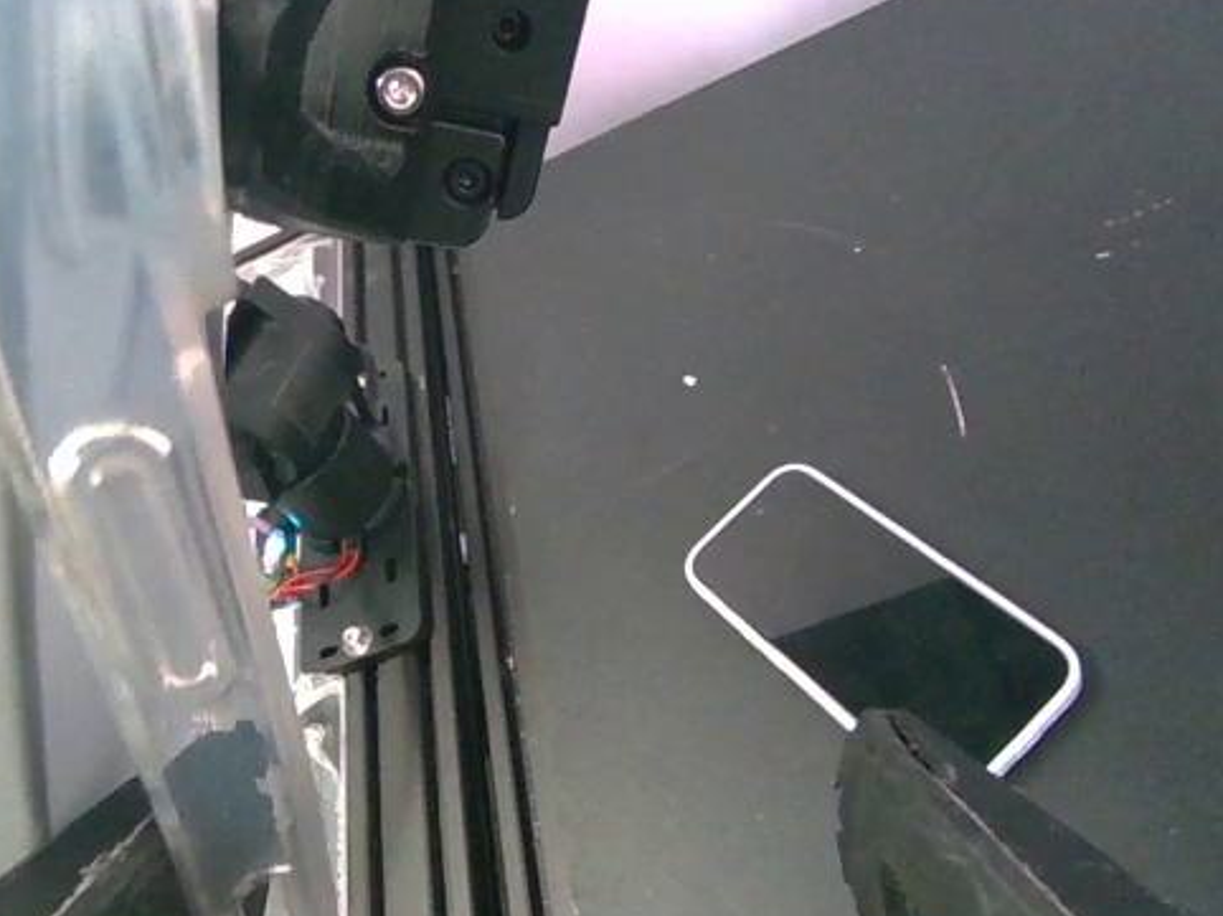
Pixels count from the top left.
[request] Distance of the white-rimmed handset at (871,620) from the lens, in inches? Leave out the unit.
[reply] 15.7
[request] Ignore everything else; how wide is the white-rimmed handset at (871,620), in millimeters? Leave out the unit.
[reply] 80
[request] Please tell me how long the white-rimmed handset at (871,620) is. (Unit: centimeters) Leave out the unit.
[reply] 15.7
